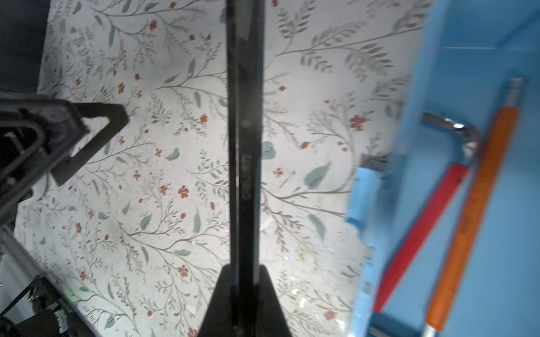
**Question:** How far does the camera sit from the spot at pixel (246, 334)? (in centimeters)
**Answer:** Close to 7.8 cm.

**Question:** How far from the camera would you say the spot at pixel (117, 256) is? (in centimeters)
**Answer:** Depth: 32.5 cm.

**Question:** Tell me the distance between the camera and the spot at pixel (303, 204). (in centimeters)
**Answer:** Around 22.6 cm.

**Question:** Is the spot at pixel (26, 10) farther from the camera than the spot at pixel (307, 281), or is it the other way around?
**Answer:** Farther: the spot at pixel (26, 10)

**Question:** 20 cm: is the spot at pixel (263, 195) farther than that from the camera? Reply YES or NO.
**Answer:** YES

